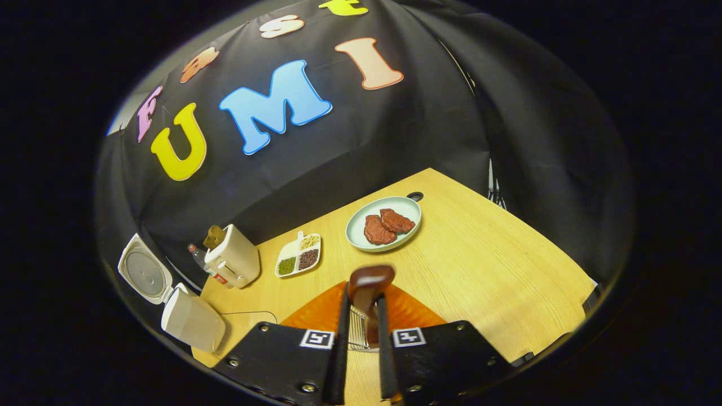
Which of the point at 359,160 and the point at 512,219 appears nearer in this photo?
the point at 512,219

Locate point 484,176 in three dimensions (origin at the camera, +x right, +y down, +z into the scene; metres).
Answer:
(0.525, -0.143, 0.646)

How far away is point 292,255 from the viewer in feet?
1.56

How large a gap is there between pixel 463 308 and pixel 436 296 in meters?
0.05

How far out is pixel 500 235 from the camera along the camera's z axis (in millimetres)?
263

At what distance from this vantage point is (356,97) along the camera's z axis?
0.50 m

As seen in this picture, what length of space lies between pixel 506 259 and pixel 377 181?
1.626ft

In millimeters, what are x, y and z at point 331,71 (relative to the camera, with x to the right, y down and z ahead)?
(-101, -507, 438)

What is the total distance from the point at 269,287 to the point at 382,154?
1.913 feet

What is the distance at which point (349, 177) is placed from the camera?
61.2 centimetres

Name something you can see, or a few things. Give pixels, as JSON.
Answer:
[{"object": "wire chopstick holder", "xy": [355, 336]}]

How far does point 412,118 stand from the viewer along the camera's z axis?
54.8 cm

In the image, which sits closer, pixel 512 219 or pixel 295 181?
pixel 512 219

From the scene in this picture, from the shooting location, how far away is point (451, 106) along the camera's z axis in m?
0.52

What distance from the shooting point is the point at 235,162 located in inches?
20.00

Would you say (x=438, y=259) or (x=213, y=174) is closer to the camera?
(x=438, y=259)

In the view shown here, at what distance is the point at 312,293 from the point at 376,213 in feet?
0.93

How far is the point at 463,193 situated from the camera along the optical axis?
16.53 inches
